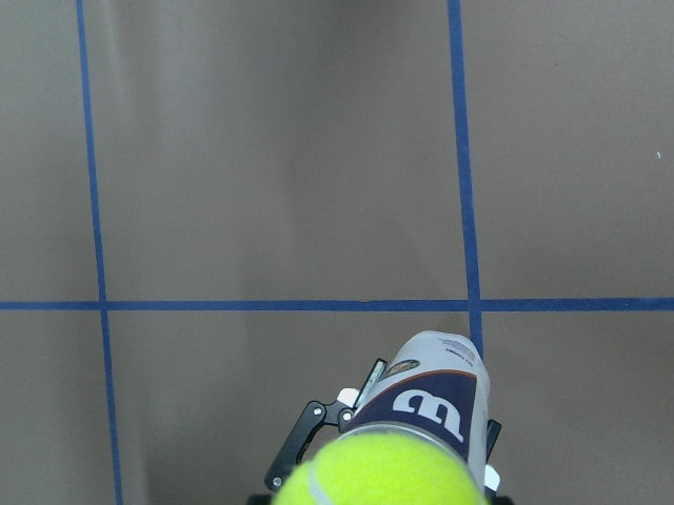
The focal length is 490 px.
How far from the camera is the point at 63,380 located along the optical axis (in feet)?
1.862

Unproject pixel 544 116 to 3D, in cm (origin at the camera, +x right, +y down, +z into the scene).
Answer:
(16.1, -10.4, 37.6)

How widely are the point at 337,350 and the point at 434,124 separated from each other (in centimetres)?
21.7

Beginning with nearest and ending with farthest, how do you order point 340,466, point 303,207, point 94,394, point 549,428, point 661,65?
point 340,466 → point 661,65 → point 549,428 → point 303,207 → point 94,394

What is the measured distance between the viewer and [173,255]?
50.4 centimetres

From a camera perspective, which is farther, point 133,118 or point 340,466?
point 133,118

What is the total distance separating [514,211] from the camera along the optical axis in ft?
1.272

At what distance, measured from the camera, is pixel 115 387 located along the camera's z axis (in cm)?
54.1

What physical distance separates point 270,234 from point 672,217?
0.327 metres

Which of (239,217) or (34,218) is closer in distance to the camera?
(239,217)

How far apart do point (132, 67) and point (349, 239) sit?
298mm

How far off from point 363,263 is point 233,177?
156 mm

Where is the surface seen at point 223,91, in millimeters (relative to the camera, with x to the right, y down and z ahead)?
(-110, -155, 472)

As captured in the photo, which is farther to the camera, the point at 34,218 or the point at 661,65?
the point at 34,218

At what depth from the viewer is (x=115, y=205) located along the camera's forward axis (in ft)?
1.726

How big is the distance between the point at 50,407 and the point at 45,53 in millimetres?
413

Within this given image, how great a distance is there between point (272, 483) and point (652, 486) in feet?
0.978

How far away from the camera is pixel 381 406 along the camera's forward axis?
7.85 inches

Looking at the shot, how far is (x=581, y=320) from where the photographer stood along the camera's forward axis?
37.6 centimetres

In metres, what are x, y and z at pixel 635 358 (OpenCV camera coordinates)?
(0.225, 0.081, 0.365)

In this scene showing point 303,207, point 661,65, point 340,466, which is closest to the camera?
point 340,466

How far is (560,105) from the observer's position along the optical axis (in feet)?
1.219

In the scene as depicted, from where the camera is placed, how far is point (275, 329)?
1.534ft
